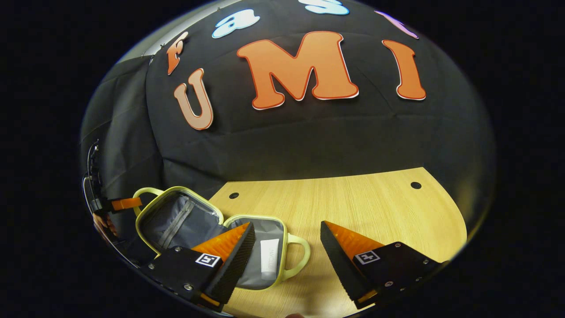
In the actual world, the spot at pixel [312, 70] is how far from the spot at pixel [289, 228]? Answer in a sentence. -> Going straight from the spot at pixel [312, 70] to the spot at pixel [289, 228] covers 58.0 centimeters.
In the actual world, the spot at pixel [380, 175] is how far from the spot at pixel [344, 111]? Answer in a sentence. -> Going straight from the spot at pixel [380, 175] to the spot at pixel [344, 111] covers 38.5 centimeters.
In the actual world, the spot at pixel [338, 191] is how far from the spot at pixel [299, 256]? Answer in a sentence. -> Going straight from the spot at pixel [338, 191] to the spot at pixel [299, 256] covers 32.8 centimeters.
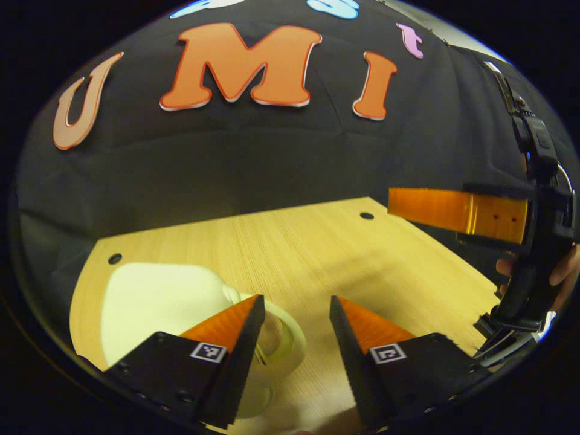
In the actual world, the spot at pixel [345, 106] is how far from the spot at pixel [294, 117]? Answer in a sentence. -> Going straight from the spot at pixel [345, 106] to the spot at pixel [294, 117] covers 17.6 centimeters.
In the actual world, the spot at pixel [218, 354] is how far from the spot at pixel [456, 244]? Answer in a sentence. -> Going straight from the spot at pixel [218, 354] to the spot at pixel [456, 244] covers 122.9 centimeters.
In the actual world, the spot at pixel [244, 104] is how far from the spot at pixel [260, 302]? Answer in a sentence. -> Going straight from the spot at pixel [244, 104] to the spot at pixel [260, 302] covers 49.0 centimeters.
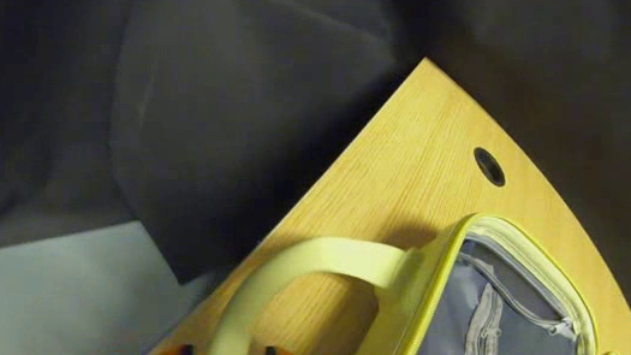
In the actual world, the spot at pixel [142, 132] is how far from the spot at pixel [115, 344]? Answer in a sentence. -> Going straight from the spot at pixel [142, 132] to the spot at pixel [115, 344] covers 47.4 centimeters.
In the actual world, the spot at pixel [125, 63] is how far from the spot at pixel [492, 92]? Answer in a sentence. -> Going straight from the spot at pixel [125, 63] to the spot at pixel [492, 92] covers 52.1 centimeters.
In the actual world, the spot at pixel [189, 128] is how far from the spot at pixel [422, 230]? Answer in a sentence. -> Going straight from the spot at pixel [189, 128] to the spot at pixel [422, 230] covers 42.6 centimeters.
